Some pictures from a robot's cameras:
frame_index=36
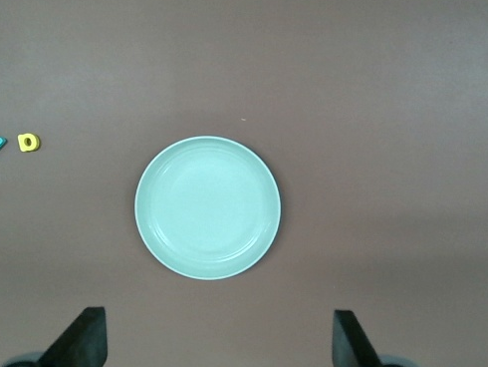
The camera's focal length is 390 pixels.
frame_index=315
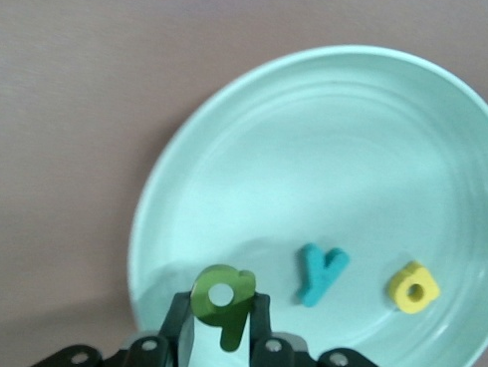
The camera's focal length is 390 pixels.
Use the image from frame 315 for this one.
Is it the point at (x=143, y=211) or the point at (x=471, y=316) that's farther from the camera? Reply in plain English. The point at (x=471, y=316) is further.
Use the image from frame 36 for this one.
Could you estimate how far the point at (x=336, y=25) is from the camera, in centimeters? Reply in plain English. Close to 51.0 centimeters.
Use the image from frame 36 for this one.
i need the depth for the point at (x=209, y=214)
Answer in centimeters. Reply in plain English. Around 54.6 centimeters.
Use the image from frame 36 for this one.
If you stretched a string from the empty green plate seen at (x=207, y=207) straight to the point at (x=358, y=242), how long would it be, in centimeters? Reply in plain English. Best guess: 21.9 centimeters.
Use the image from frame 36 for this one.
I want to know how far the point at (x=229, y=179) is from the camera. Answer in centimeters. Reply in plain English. Its depth is about 53.6 centimeters.
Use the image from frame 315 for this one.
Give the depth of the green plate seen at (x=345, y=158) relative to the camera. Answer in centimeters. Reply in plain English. The depth is 19.3 centimeters.
